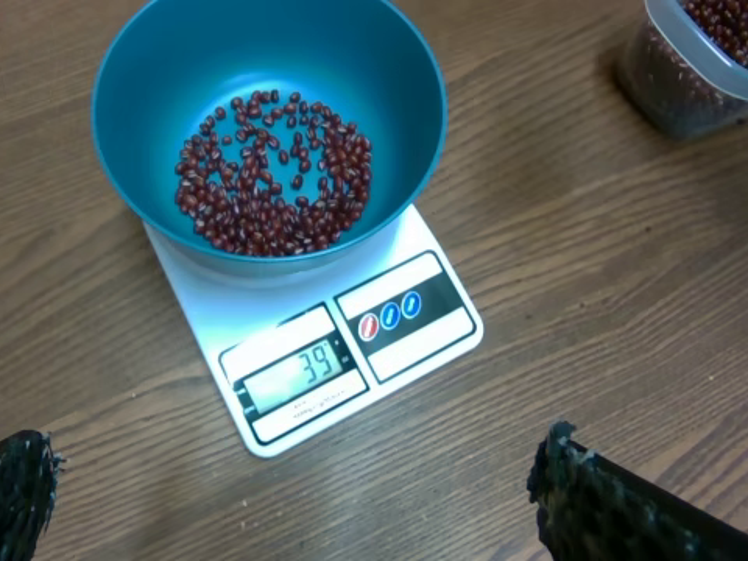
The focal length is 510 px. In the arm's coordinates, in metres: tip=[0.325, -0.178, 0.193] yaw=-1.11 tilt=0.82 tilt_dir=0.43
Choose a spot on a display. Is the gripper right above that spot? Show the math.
Display: pixel (310, 366)
Going straight down, the gripper lands at: (287, 467)
Gap right in the image ≈ 0.012 m
Gap up in the image ≈ 0.053 m
Image right, in the arm's axes = (cos(yaw), sin(yaw)) = (cos(-1.11), sin(-1.11)) = (0.445, -0.896)
Image up, in the arm's axes = (-sin(yaw), cos(yaw)) = (0.896, 0.445)
Move = gap right × image right + gap up × image up = 0.012 × (0.445, -0.896) + 0.053 × (0.896, 0.445) = (0.053, 0.013) m
New position = tip + move = (0.325, -0.178) + (0.053, 0.013) = (0.378, -0.165) m
Distance to move = √(0.053² + 0.013²) = 0.055 m
Lined up (within 0.02 m)? 0.055 ≥ 0.02, so no
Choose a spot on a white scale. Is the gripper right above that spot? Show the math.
White scale: pixel (318, 337)
Going straight down, the gripper lands at: (287, 467)
Gap right in the image ≈ 0.016 m
Gap up in the image ≈ 0.069 m
Image right, in the arm's axes = (cos(yaw), sin(yaw)) = (cos(-1.11), sin(-1.11)) = (0.445, -0.896)
Image up, in the arm's axes = (-sin(yaw), cos(yaw)) = (0.896, 0.445)
Move = gap right × image right + gap up × image up = 0.016 × (0.445, -0.896) + 0.069 × (0.896, 0.445) = (0.069, 0.016) m
New position = tip + move = (0.325, -0.178) + (0.069, 0.016) = (0.394, -0.162) m
Distance to move = √(0.069² + 0.016²) = 0.071 m
Lined up (within 0.02 m)? 0.071 ≥ 0.02, so no
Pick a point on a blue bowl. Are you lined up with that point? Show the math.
Blue bowl: pixel (200, 52)
Going straight down, the gripper lands at: (287, 467)
Gap right in the image ≈ -0.054 m
Gap up in the image ≈ 0.223 m
Image right, in the arm's axes = (cos(yaw), sin(yaw)) = (cos(-1.11), sin(-1.11)) = (0.445, -0.896)
Image up, in the arm's axes = (-sin(yaw), cos(yaw)) = (0.896, 0.445)
Move = gap right × image right + gap up × image up = -0.054 × (0.445, -0.896) + 0.223 × (0.896, 0.445) = (0.176, 0.148) m
New position = tip + move = (0.325, -0.178) + (0.176, 0.148) = (0.501, -0.030) m
Distance to move = √(0.176² + 0.148²) = 0.230 m
Lined up (within 0.02 m)? 0.230 ≥ 0.02, so no
